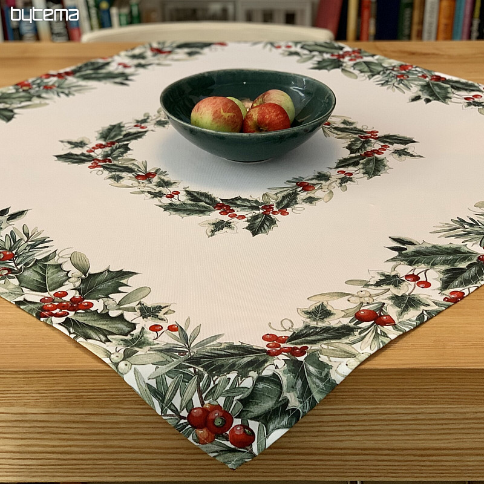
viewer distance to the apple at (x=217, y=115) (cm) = 114.7
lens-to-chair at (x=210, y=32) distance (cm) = 188.9
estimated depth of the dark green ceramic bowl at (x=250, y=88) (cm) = 132.2
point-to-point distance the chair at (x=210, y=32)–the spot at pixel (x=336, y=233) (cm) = 96.7
